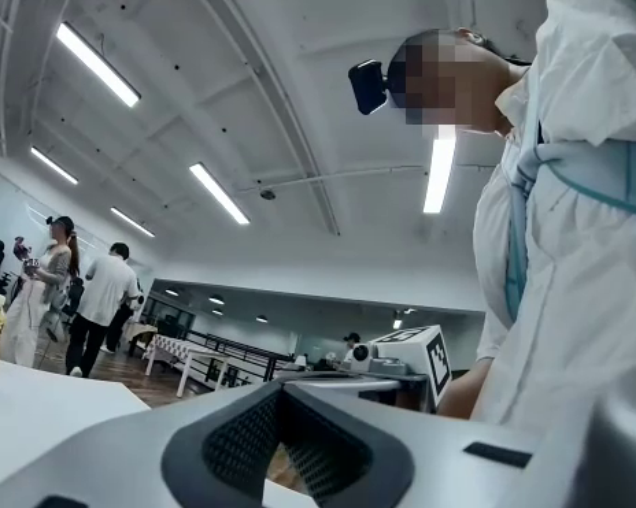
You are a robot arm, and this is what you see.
What depth does the camera see the point at x=285, y=245 at? A rough figure will do. Answer in a sentence.
The photo places the point at x=285, y=245 at a depth of 3.9m.
the point at x=347, y=215 further than 2m from cam
(yes/no)
yes
the depth at the point at x=431, y=292? A rough figure will do. Answer in a sentence.
The estimated depth of the point at x=431, y=292 from the camera is 2.8m.
